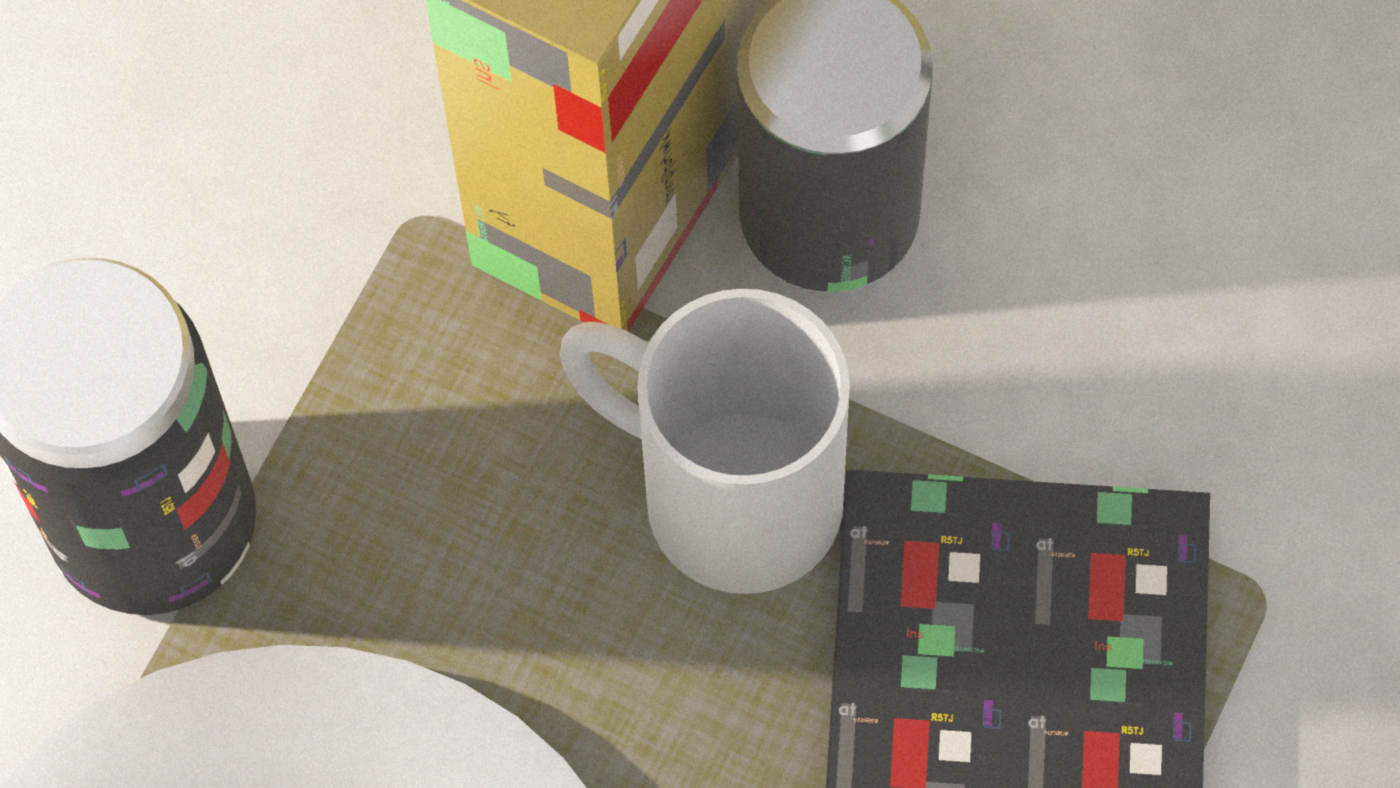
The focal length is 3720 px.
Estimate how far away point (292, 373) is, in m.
1.342
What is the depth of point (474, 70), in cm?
119.8
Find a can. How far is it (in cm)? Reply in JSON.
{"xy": [832, 138], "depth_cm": 123.9}
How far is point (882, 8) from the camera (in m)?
1.257
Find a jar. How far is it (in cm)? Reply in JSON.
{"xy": [120, 437], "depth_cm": 116.8}
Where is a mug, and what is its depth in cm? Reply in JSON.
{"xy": [731, 418], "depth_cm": 132.6}
